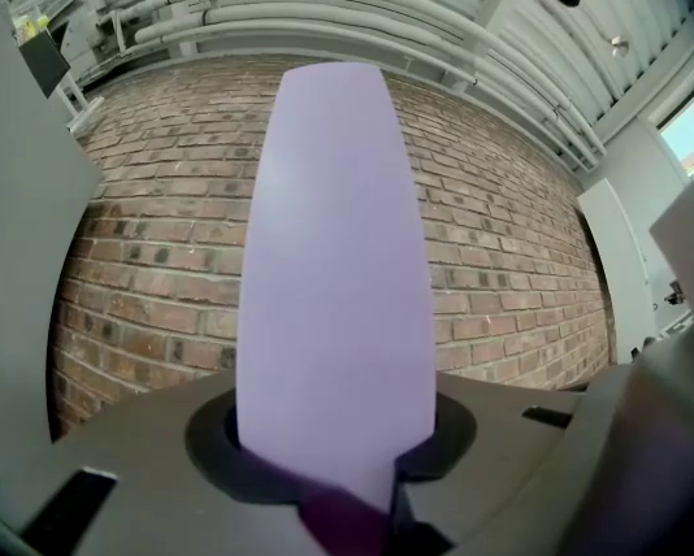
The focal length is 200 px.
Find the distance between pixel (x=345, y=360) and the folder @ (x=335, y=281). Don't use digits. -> one inch
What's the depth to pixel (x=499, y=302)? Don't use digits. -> eighteen inches
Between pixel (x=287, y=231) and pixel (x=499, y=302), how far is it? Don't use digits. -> twenty-three inches
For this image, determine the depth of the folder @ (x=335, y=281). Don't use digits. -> three inches
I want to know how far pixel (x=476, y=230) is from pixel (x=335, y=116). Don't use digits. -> twenty-three inches
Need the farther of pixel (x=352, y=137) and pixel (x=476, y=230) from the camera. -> pixel (x=476, y=230)
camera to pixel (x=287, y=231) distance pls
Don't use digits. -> three inches
